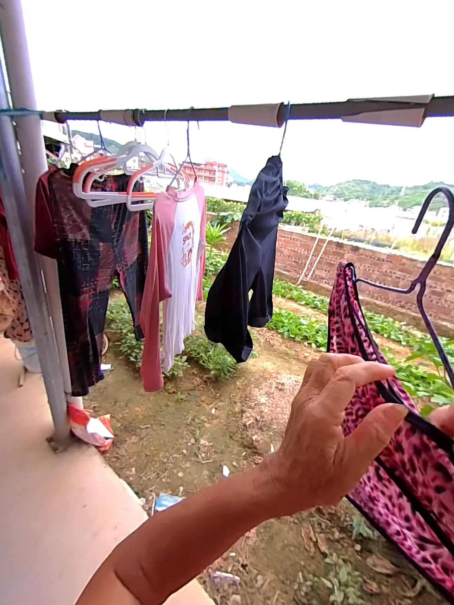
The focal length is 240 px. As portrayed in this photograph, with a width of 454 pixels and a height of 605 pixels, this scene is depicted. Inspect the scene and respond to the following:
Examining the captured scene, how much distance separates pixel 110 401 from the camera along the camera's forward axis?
1850 mm

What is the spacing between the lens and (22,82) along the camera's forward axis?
32.19 inches

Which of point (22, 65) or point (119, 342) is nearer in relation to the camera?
point (22, 65)

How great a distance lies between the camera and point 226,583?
3.392 ft

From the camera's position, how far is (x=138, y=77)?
0.984 metres

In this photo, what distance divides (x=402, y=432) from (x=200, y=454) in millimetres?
1618

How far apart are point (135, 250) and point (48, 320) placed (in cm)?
54.2

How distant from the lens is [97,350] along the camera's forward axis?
2.900 ft

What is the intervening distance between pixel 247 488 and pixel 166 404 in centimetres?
179.8

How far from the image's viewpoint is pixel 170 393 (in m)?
1.900

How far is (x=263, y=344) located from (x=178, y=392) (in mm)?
1114

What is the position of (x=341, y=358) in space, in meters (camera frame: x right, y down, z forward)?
(0.103, 0.050, 0.218)

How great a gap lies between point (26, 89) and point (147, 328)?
982mm

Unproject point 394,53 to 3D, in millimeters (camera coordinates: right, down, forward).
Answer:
(557, -828, 806)

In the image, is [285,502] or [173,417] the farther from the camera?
[173,417]

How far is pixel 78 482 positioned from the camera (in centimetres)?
121.1

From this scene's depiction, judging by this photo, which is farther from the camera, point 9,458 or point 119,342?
point 119,342

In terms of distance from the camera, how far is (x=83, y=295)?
0.776m

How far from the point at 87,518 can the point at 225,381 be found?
44.46 inches

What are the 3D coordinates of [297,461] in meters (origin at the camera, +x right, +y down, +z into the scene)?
(0.057, 0.128, 0.195)

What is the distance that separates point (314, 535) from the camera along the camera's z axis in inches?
49.16

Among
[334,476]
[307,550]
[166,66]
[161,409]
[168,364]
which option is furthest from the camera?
[161,409]

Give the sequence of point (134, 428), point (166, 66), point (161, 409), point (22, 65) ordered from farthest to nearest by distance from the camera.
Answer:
point (161, 409), point (134, 428), point (166, 66), point (22, 65)
